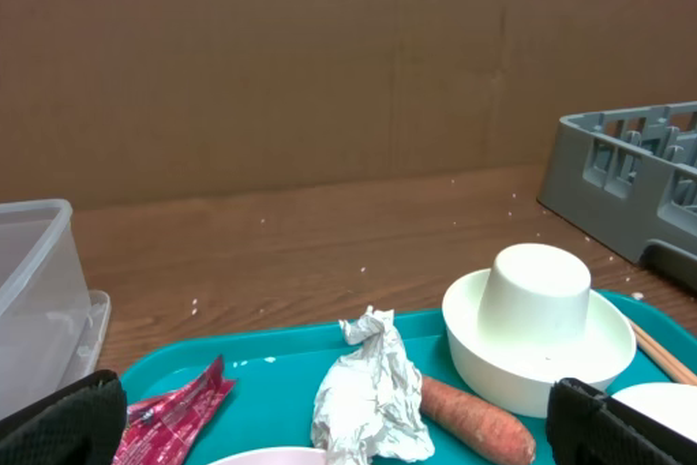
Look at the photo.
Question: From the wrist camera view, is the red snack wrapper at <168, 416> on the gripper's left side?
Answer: yes

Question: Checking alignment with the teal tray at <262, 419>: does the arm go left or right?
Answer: For the teal tray at <262, 419>, it's left.

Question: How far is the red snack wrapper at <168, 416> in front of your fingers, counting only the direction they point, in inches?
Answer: Around 4.7 inches to go.

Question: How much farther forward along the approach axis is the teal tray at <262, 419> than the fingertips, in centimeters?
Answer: That'd be 13.6 centimeters.

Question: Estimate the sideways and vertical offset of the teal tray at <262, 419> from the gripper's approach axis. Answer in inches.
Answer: Move the gripper 1.9 inches left and 6.3 inches down.

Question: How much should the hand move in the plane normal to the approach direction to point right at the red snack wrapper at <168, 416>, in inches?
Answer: Move 4.0 inches left and 5.5 inches down.

